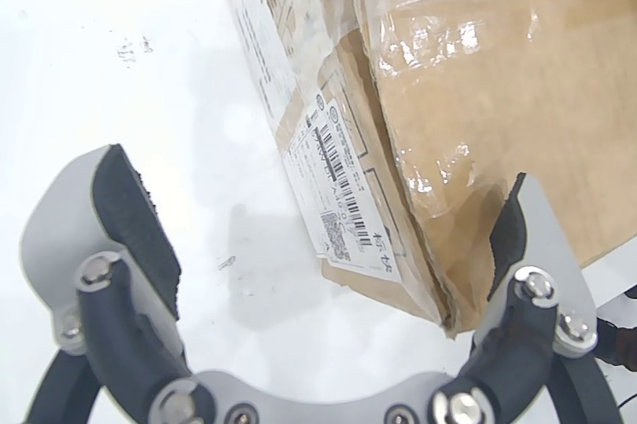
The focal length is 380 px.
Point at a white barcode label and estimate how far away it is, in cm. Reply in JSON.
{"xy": [336, 202], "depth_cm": 18.5}
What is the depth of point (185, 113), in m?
0.27
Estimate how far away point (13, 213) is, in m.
0.23
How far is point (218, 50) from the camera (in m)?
0.29
